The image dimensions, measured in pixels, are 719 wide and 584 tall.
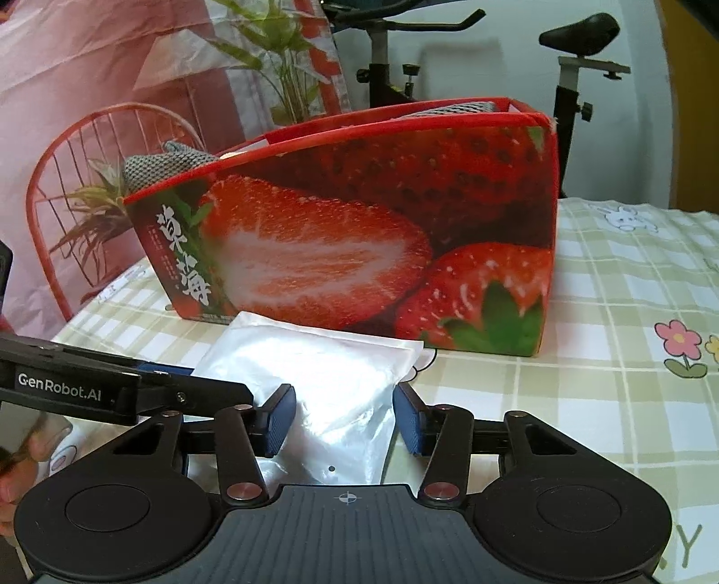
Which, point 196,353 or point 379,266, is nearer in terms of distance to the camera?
point 379,266

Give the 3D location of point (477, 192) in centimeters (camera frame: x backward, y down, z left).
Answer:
(-12.8, -5.2, -5.7)

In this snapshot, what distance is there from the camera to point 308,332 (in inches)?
8.62

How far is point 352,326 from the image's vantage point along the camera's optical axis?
21.0cm

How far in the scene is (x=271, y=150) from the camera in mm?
153

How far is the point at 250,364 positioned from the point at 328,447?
6.6 cm

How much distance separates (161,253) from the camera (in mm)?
248

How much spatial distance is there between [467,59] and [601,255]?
1.095 metres

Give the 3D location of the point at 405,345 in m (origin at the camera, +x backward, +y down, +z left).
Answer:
(-0.190, 0.018, -0.035)

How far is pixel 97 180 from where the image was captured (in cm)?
46.7

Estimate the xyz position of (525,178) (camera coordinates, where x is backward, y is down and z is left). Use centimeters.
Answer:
(-11.4, -5.5, -7.4)

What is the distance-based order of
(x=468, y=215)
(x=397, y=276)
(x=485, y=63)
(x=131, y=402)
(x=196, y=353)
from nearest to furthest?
(x=131, y=402) → (x=468, y=215) → (x=397, y=276) → (x=196, y=353) → (x=485, y=63)

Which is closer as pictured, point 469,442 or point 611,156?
point 469,442

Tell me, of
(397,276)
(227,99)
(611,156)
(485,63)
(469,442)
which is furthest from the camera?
(485,63)

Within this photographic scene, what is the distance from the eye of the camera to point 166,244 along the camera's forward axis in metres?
0.239

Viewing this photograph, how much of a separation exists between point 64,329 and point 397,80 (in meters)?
1.098

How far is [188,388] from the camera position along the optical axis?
123mm

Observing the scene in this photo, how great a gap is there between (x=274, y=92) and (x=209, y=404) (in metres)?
0.833

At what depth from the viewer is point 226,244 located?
20.9 centimetres

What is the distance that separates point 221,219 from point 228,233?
11 millimetres

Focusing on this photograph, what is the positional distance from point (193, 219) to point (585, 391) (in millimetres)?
260

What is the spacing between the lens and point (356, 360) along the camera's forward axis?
159 millimetres

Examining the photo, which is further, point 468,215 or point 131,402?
point 468,215
